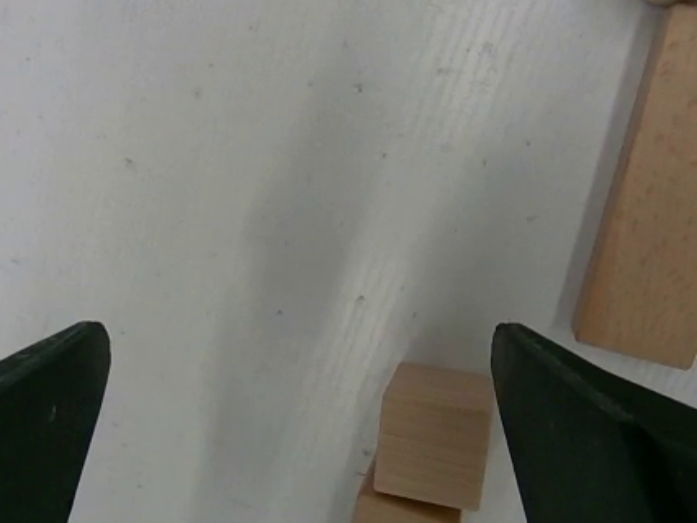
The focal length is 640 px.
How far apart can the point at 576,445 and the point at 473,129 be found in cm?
11.1

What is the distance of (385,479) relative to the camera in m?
0.179

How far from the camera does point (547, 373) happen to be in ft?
0.381

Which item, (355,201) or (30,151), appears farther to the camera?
(30,151)

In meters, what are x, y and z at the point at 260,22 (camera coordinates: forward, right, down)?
(0.200, -0.028, -0.075)

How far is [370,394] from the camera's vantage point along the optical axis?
0.689 feet

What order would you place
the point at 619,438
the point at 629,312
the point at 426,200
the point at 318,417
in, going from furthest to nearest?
the point at 318,417
the point at 426,200
the point at 629,312
the point at 619,438

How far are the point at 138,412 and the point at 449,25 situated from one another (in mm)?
172

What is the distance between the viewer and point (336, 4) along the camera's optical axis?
19.6 centimetres

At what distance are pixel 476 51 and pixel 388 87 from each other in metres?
0.028

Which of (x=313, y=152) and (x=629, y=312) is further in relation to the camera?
(x=313, y=152)

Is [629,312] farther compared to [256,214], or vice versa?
[256,214]

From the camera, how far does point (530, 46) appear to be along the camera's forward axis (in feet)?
0.607

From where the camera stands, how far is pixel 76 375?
0.130m

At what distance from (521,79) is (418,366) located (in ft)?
0.302

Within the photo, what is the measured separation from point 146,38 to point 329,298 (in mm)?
106

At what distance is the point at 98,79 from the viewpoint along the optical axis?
216mm

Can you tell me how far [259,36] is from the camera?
0.201 meters

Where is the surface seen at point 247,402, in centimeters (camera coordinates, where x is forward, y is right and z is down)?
(22.2, -3.5, 4.9)

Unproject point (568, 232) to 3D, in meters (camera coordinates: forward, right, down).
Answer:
(0.187, 0.064, -0.008)

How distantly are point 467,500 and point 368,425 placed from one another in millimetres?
48

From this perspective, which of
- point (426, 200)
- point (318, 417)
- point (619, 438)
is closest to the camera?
point (619, 438)

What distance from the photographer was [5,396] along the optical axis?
101 mm
